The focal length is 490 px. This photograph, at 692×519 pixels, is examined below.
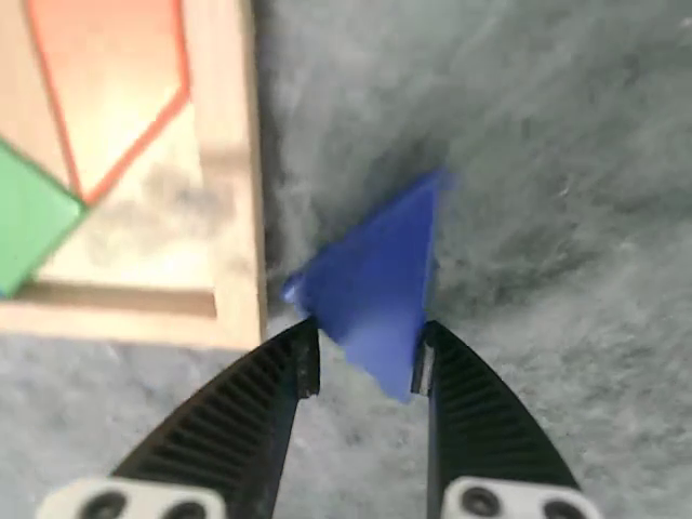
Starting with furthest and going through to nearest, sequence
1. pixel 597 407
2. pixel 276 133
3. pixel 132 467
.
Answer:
pixel 597 407
pixel 276 133
pixel 132 467

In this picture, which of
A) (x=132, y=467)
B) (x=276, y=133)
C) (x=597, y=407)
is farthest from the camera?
(x=597, y=407)

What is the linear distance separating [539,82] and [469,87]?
1.3 cm

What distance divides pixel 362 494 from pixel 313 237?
0.329 ft

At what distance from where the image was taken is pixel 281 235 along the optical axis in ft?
0.380

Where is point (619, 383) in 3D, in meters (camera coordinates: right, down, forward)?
(0.073, 0.034, 0.136)

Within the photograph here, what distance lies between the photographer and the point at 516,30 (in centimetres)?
9.1

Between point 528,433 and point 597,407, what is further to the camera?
point 597,407

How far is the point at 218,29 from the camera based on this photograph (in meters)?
0.085

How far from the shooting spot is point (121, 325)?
0.398ft

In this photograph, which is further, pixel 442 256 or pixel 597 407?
pixel 597 407

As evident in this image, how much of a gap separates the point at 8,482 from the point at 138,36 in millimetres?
169

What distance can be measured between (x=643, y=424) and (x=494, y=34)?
0.120 m

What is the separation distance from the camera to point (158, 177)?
0.103 meters

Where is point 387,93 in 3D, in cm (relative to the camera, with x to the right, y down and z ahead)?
(0.6, -3.3, 9.8)

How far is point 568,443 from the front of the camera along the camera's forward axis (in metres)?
0.150

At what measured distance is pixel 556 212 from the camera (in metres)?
0.110

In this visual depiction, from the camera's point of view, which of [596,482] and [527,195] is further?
[596,482]

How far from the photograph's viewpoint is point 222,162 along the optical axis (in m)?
0.099

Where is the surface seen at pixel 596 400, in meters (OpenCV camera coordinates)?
(0.069, 0.040, 0.140)

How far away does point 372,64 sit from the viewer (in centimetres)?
9.5

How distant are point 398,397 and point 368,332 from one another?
0.087 feet

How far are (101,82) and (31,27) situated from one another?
0.046 feet
